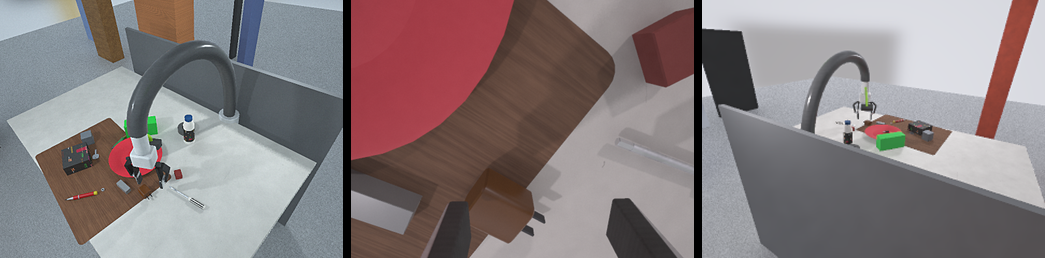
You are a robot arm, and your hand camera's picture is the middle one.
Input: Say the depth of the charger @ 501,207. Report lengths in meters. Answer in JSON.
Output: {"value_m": 0.126}
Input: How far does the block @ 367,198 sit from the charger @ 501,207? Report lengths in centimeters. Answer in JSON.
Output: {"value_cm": 8.0}
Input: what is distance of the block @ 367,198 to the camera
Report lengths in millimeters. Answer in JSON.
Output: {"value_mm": 129}
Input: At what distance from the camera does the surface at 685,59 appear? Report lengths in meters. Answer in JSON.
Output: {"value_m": 0.111}
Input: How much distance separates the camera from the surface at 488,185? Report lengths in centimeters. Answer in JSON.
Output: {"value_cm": 12.5}
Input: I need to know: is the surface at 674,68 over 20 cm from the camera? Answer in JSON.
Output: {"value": false}
